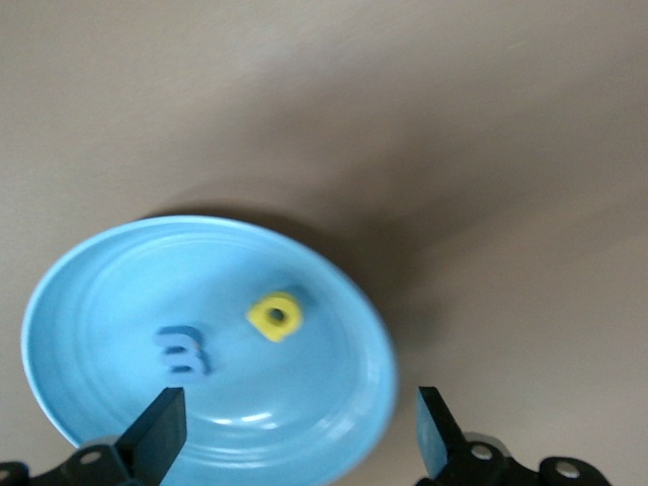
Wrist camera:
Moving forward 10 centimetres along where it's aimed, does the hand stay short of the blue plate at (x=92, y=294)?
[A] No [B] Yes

A

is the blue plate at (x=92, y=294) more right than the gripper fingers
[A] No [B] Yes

A

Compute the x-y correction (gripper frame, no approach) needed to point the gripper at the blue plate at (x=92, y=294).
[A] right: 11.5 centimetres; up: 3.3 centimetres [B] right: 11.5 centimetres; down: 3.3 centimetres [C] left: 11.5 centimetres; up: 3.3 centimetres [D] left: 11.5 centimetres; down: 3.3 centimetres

C

